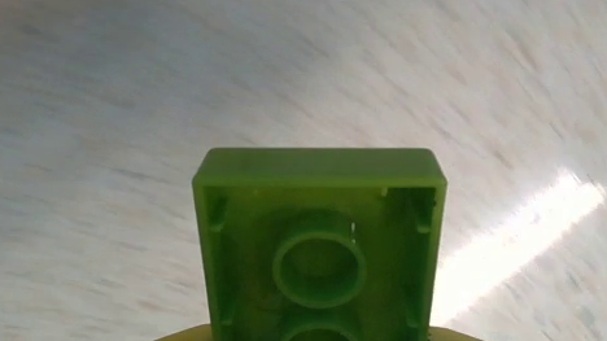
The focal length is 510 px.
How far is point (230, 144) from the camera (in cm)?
18.4
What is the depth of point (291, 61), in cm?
18.0
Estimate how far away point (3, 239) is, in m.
0.188
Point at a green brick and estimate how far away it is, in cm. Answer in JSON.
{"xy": [321, 237], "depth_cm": 6.8}
